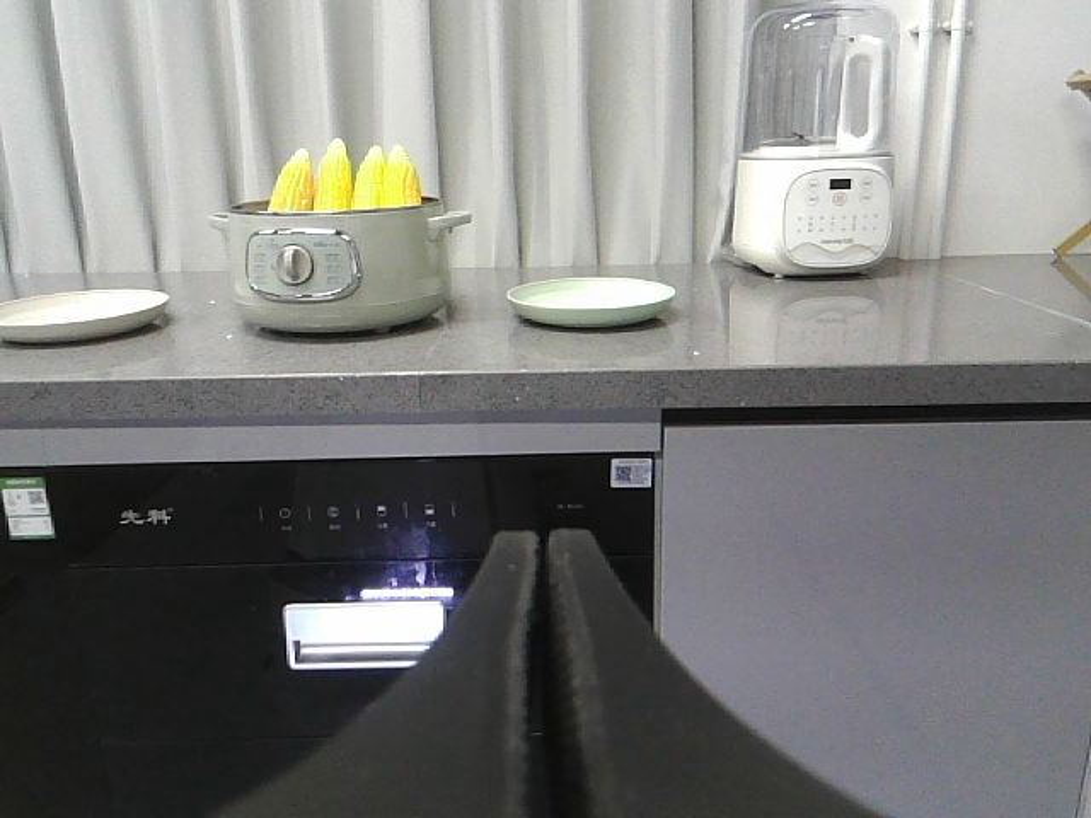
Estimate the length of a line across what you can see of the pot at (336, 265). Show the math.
True span: about 22.9 cm
Edge pixels: (231, 268), (446, 263)
Span in the image = sqrt((446 - 231)^2 + (268 - 263)^2) = 215 px
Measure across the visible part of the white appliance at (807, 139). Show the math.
True span: about 22.8 cm
Edge pixels: (742, 138), (889, 141)
Span in the image = sqrt((889 - 742)^2 + (141 - 138)^2) = 147 px
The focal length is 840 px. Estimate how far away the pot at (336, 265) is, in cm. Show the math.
Distance from the camera = focal length * true span / span in the image = 840 * 22.9 / 215 = 89.5 cm
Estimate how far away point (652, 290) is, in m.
1.02
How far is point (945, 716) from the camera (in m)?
0.89
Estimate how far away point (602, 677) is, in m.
0.08
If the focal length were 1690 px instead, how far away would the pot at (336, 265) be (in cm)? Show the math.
Distance from the camera = focal length * true span / span in the image = 1690 * 22.9 / 215 = 180.0 cm
